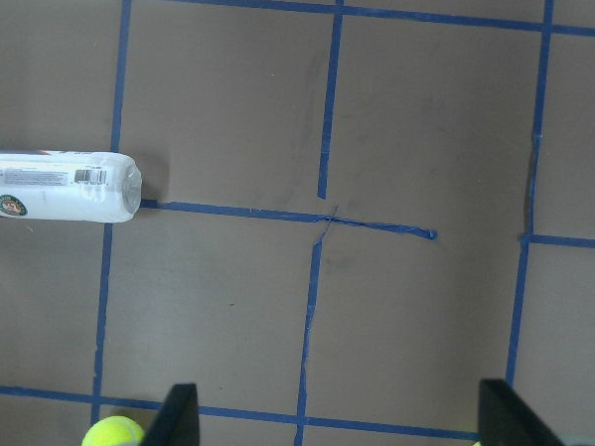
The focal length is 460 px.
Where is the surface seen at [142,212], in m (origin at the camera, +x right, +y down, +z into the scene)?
(-0.180, -0.013, 0.539)

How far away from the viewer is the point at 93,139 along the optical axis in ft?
1.76

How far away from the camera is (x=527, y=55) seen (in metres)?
0.52

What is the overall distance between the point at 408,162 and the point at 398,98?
0.07m

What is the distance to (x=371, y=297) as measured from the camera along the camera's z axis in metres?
0.54

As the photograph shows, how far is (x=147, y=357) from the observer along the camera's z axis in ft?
1.79

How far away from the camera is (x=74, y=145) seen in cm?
53.8

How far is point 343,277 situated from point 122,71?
1.143 feet

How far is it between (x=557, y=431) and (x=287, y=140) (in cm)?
46.6

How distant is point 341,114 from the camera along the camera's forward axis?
52.8cm

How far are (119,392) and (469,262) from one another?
43.9 centimetres

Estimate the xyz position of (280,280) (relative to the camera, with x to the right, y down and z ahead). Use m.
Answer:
(-0.020, 0.067, 0.537)

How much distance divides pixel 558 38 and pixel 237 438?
59.2 centimetres

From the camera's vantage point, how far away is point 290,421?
1.785 feet

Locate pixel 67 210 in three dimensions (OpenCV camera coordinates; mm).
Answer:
(-238, -13, 477)

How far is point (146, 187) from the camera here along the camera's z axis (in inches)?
21.17

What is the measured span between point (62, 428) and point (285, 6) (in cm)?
56.3

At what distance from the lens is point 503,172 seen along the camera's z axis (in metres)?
0.53
